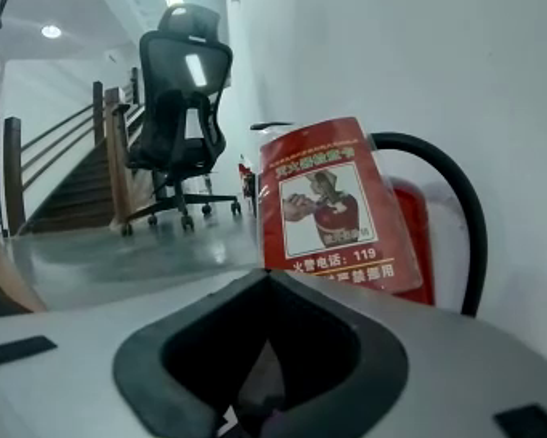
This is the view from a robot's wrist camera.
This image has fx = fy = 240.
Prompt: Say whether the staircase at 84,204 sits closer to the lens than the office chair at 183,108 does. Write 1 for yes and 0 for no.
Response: 0

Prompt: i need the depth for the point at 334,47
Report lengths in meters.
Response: 0.278 m

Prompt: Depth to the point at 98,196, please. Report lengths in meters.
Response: 2.318 m

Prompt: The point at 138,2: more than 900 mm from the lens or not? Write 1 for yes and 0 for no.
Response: 1

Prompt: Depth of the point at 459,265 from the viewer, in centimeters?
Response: 19.4 cm

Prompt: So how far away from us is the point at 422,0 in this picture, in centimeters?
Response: 12.1 cm

